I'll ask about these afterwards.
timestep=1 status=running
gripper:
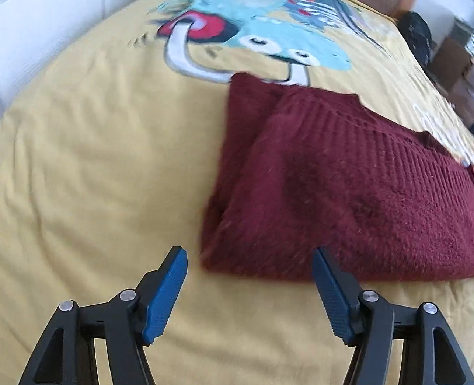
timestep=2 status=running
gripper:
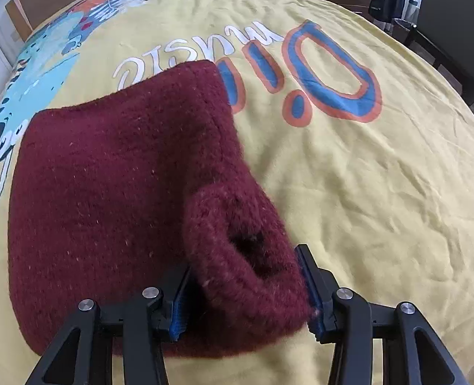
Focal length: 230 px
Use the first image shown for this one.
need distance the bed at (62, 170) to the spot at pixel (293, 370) 279 millimetres
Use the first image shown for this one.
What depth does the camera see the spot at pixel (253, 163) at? 170 millimetres
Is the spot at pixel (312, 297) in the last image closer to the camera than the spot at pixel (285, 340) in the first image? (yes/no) yes
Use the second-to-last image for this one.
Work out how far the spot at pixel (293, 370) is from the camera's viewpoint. 128 millimetres
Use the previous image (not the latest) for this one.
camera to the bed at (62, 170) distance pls 185 millimetres
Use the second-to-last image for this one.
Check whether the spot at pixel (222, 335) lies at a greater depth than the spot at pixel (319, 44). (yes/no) no
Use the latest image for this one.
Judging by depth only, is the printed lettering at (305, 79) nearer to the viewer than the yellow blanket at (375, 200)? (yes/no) no
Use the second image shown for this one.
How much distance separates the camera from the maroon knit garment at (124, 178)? 149 millimetres
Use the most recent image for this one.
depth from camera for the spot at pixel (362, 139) 181 millimetres
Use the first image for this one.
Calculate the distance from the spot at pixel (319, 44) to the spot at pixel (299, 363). 607 millimetres
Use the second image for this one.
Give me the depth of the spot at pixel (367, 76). 213 millimetres
